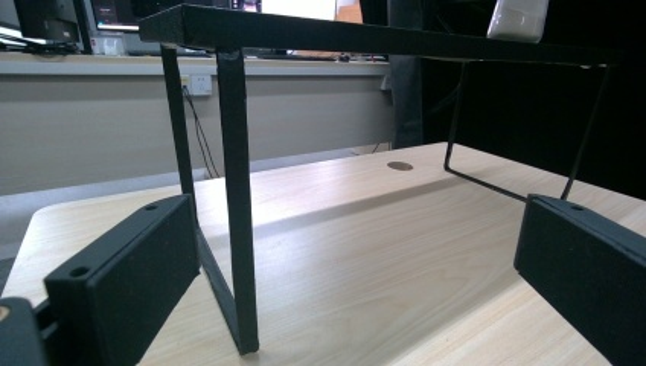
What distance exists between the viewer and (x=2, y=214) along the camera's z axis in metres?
0.792

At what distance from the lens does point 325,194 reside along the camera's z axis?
12.53 inches

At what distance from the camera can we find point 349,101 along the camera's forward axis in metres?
1.333

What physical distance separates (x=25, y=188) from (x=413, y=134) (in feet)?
3.710

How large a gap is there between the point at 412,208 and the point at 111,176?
2.992ft

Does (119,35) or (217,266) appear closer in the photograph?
(217,266)

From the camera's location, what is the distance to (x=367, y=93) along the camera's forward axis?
4.503 feet

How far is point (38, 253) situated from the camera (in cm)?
20.4

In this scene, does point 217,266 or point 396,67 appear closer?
point 217,266

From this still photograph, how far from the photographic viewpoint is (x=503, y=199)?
32.4cm

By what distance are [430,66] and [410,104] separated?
0.135 metres

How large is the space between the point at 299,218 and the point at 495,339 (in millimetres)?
159

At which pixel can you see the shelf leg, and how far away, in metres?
[238,206], 0.116 metres

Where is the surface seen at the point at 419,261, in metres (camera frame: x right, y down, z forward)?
(0.064, 0.052, 0.219)

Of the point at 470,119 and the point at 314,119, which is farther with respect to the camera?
the point at 314,119

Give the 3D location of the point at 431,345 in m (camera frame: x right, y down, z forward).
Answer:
(0.051, 0.076, 0.154)

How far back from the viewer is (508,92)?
0.713 meters

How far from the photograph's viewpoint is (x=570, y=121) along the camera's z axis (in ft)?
2.020
